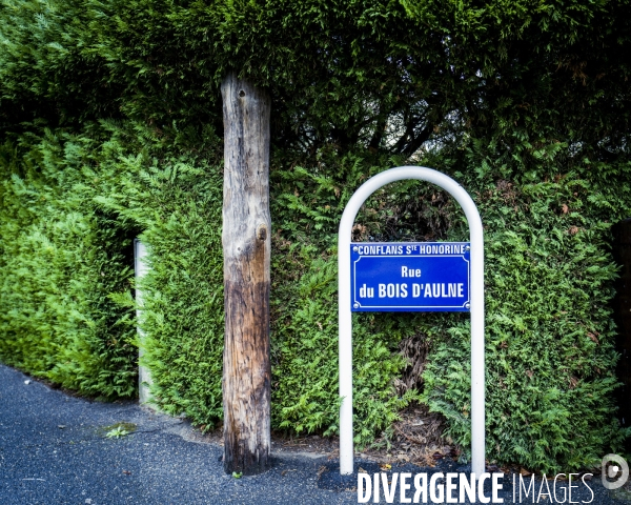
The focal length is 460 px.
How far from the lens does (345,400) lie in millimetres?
3205

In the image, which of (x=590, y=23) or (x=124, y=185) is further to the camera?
(x=124, y=185)

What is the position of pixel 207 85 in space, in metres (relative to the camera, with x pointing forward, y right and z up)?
(3.50, -0.83, 1.28)

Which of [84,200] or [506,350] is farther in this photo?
[84,200]

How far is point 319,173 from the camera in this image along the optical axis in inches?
147

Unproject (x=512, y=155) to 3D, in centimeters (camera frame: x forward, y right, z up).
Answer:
(340, 147, 73)

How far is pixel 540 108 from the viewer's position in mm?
3324

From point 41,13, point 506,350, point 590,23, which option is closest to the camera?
point 590,23

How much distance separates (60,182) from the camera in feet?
17.2

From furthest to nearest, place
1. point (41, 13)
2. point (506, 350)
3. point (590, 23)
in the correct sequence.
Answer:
point (41, 13) > point (506, 350) > point (590, 23)

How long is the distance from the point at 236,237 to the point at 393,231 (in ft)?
4.14

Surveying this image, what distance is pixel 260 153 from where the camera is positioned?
11.1 ft

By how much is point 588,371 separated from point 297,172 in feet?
8.72

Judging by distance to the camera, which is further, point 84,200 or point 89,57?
point 84,200

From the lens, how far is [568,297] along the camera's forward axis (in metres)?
3.36

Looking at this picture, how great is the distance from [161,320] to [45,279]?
230 centimetres

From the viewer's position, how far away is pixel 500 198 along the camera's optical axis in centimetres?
342

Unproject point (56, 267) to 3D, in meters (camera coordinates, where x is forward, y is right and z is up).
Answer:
(5.14, -2.92, -0.17)

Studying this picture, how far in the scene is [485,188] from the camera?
11.3ft

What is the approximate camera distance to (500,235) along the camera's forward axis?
3.40 meters

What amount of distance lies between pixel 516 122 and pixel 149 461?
3.82m

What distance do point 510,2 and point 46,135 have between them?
4.96m

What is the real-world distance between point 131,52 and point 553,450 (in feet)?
14.0
